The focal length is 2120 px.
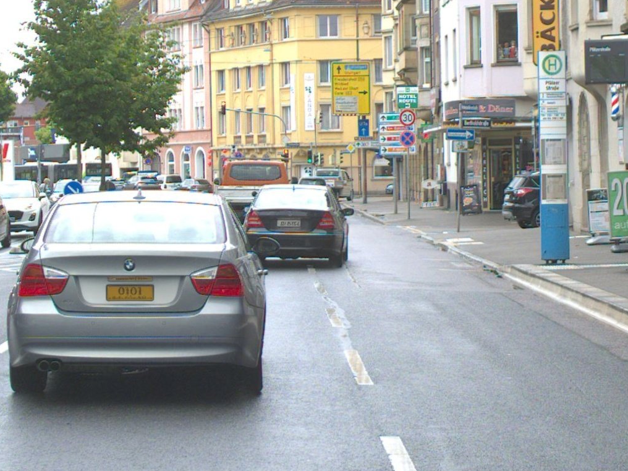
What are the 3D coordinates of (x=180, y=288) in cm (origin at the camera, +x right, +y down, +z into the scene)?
(-84, 33, 1334)

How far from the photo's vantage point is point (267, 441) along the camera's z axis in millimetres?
12197

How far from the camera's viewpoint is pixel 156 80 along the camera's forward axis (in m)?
46.3

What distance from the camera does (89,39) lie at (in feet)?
147

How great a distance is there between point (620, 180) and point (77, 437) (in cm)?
3528

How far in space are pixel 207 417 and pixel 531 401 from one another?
2504 mm

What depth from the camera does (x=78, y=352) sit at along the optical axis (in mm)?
13378

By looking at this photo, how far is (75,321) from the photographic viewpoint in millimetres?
13349

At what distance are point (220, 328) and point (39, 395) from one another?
4.52 ft

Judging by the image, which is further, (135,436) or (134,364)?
(134,364)

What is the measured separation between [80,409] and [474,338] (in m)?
6.97

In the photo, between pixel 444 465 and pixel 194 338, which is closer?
pixel 444 465

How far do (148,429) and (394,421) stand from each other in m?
1.52

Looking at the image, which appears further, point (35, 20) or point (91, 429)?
point (35, 20)

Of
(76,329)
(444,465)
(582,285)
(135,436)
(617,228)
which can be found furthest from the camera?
(617,228)

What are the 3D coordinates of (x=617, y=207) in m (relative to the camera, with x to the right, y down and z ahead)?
(6.17, -0.57, 43.30)

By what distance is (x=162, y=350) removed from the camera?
1336 cm

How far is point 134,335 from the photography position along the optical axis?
13355mm

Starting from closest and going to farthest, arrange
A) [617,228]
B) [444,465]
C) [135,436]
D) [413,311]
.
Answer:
1. [444,465]
2. [135,436]
3. [413,311]
4. [617,228]

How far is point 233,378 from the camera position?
1404 cm

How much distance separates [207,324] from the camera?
13400 millimetres

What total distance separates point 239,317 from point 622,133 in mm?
33941

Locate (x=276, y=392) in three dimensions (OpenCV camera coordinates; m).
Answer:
(-0.25, 1.04, 14.19)
